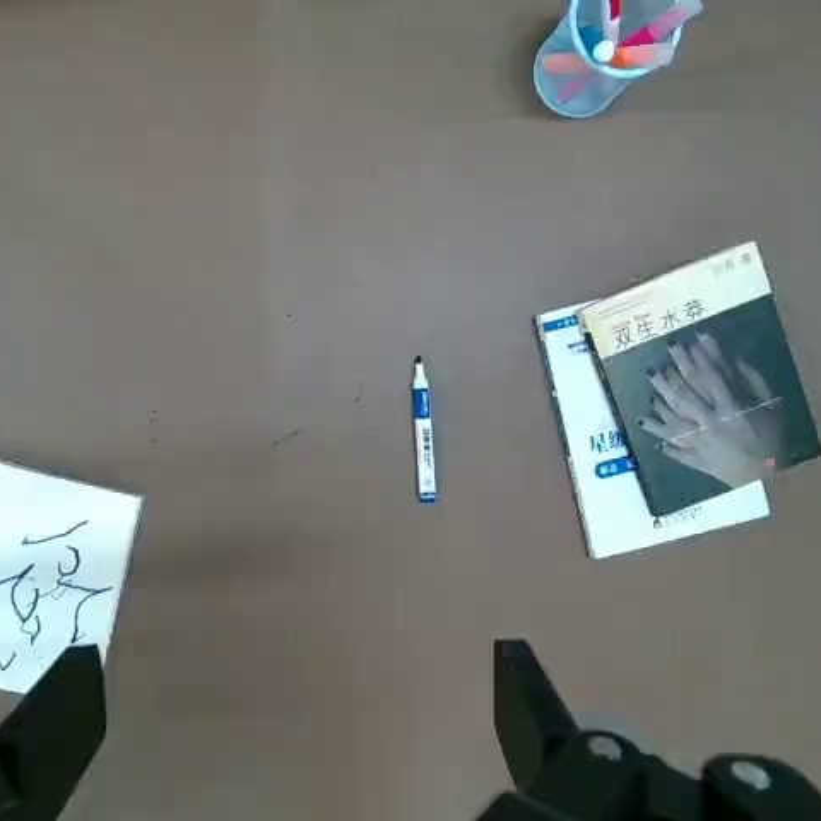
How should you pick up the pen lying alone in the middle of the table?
Grip it gently around its middle.

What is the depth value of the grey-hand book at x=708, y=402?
Looks like 0.601 metres.

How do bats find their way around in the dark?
Many bats use echolocation, making calls and listening for the echoes.

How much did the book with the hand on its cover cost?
I can't tell its price from here.

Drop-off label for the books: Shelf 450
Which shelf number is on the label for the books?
The label says the books go to shelf 450.

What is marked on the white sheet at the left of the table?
It has dark, scribbled handwritten strokes on it.

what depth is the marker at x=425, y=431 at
0.617 metres, roughly.

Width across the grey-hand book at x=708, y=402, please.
0.161 metres wide.

